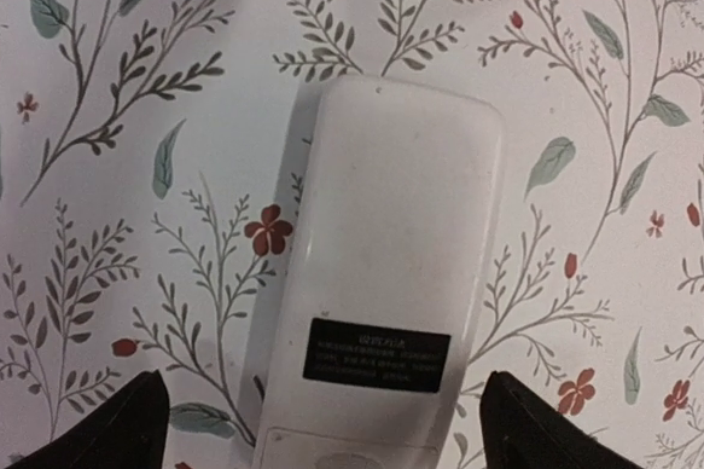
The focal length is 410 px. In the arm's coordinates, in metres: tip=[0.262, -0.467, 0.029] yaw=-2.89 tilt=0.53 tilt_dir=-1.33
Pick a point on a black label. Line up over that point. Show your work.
Black label: pixel (353, 354)
Spot straight below the gripper: (324, 392)
Gap right in the image ≈ 0.007 m
Gap up in the image ≈ 0.011 m
Image right, in the arm's axes = (cos(yaw), sin(yaw)) = (cos(-2.89), sin(-2.89)) = (-0.969, -0.249)
Image up, in the arm's axes = (-sin(yaw), cos(yaw)) = (0.249, -0.969)
Move = gap right × image right + gap up × image up = 0.007 × (-0.969, -0.249) + 0.011 × (0.249, -0.969) = (-0.004, -0.012) m
New position = tip + move = (0.262, -0.467) + (-0.004, -0.012) = (0.258, -0.479) m
Distance to move = √((-0.004)² + (-0.012)²) = 0.013 m
Lined up to begin with (within 0.02 m)? 0.013 < 0.02, so yes
